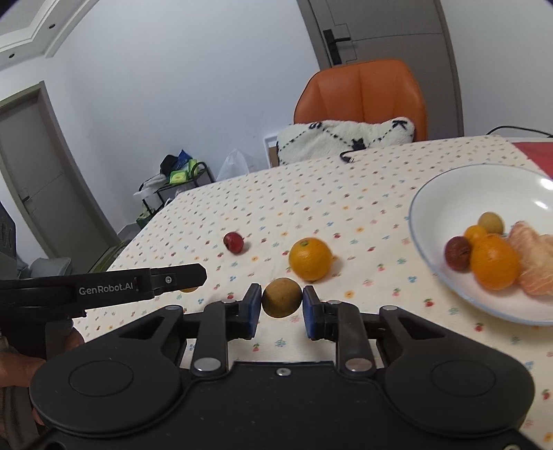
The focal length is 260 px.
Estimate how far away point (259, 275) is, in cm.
26.3
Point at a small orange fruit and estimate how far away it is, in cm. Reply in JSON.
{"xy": [310, 258], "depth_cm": 22.0}
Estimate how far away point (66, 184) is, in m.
1.88
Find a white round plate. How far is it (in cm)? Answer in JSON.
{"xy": [450, 204], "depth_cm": 22.4}
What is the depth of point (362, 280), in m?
0.21
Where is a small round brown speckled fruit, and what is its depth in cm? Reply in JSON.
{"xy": [458, 247], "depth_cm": 16.9}
